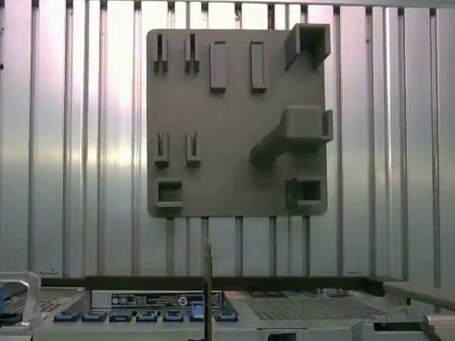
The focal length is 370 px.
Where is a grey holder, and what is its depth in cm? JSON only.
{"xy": [240, 122], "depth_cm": 42.2}
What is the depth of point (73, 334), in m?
0.250
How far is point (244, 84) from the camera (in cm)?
42.3
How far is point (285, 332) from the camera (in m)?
0.256
